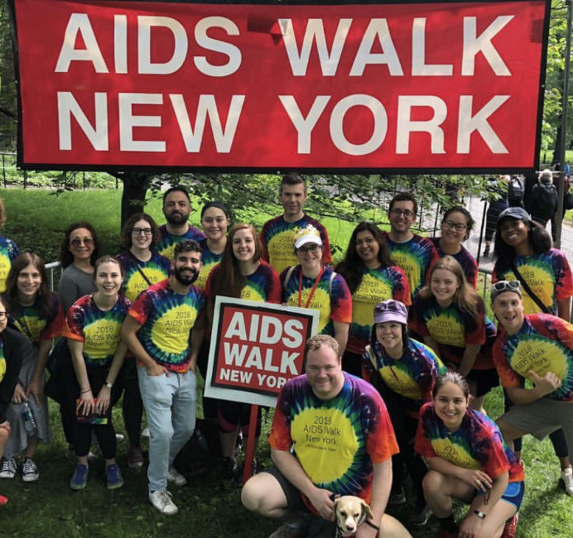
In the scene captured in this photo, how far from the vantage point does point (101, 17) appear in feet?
17.9

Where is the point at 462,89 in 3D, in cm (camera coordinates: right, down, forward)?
(143, -146, 558)

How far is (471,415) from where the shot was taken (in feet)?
13.7

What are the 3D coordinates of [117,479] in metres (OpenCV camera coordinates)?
(-1.30, 1.62, 5.11)

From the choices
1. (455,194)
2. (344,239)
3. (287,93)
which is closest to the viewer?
(287,93)

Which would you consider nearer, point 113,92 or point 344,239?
point 113,92

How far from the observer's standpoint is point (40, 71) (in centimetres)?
544

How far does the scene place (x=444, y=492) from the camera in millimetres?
4270

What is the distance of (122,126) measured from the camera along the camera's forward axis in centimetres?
557

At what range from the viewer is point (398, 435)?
471 centimetres

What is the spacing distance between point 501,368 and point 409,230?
4.54ft

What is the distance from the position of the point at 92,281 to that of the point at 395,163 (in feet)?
8.72

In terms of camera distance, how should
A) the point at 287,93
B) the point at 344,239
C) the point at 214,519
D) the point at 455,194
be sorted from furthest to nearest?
the point at 344,239
the point at 455,194
the point at 287,93
the point at 214,519

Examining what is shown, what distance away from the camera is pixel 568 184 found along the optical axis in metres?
12.4

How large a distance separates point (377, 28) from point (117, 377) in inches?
138

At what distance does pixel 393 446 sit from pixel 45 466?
9.84ft

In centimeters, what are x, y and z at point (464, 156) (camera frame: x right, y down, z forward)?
(146, -93, 564)

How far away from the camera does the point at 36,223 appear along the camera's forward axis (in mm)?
12746

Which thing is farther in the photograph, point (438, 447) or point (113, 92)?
point (113, 92)

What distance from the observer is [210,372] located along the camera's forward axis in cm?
487

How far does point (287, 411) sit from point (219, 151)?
2507 mm

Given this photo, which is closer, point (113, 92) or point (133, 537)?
point (133, 537)

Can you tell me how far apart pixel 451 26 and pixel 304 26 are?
119cm
